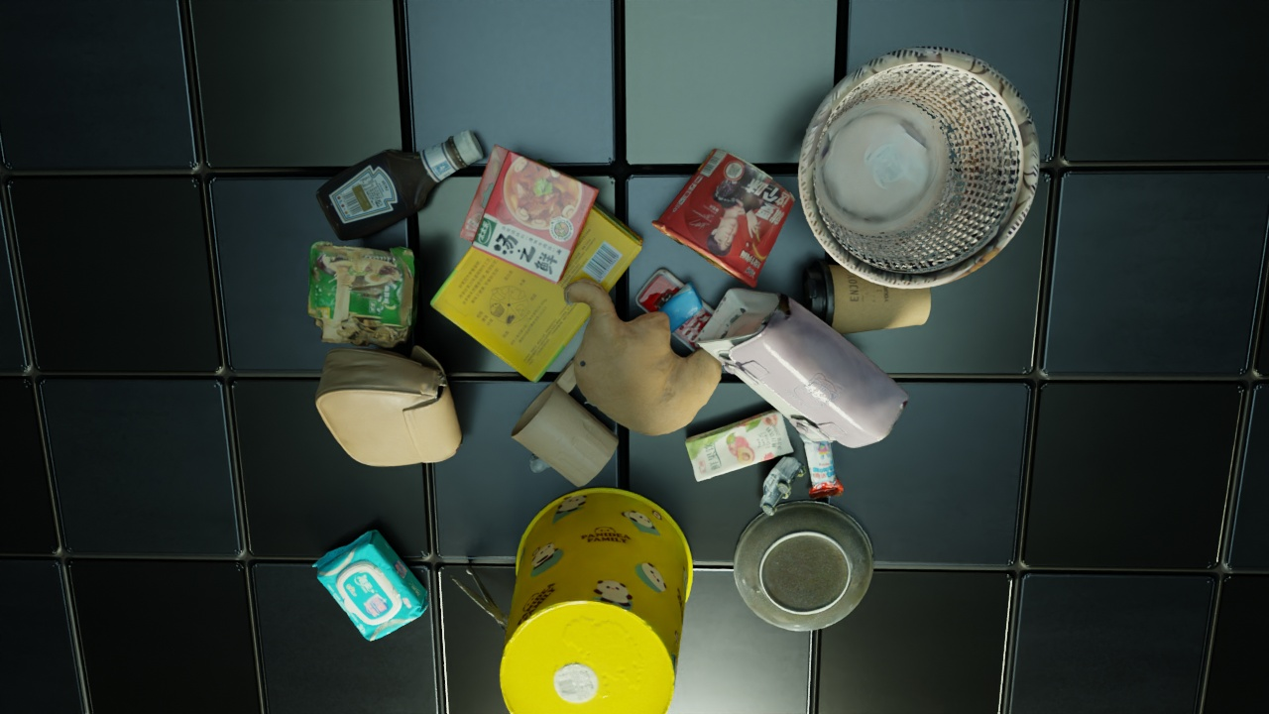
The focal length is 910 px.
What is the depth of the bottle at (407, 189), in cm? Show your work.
Edge pixels: (326, 219), (479, 139)
Actual span ~ 20.1 cm
Apparent span = sqrt((479 - 326)**2 + (219 - 139)**2) = 173 px
Distance = focal length * actual span / apparent span = 910 * 20.1 / 173 = 105.7 cm
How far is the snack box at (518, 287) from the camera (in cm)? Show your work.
Edge pixels: (599, 206), (490, 351)
Actual span ~ 21.2 cm
Apparent span = sqrt((599 - 490)**2 + (351 - 206)**2) = 181 px
Distance = focal length * actual span / apparent span = 910 * 21.2 / 181 = 106.6 cm
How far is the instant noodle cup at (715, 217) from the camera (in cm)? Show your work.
Edge pixels: (653, 220), (757, 284)
Actual span ~ 13.5 cm
Apparent span = sqrt((757 - 653)**2 + (284 - 220)**2) = 122 px
Distance = focal length * actual span / apparent span = 910 * 13.5 / 122 = 100.7 cm
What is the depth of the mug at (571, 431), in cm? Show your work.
Edge pixels: (539, 394), (592, 480)
Actual span ~ 12.2 cm
Apparent span = sqrt((592 - 539)**2 + (480 - 394)**2) = 101 px
Distance = focal length * actual span / apparent span = 910 * 12.2 / 101 = 109.9 cm
